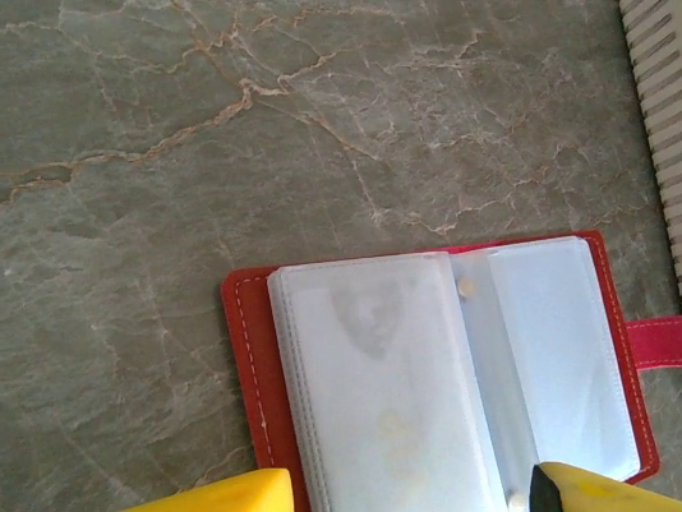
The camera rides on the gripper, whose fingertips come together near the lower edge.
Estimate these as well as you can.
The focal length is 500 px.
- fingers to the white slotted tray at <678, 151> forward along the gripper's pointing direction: 185 mm.
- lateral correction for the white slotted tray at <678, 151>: Right.
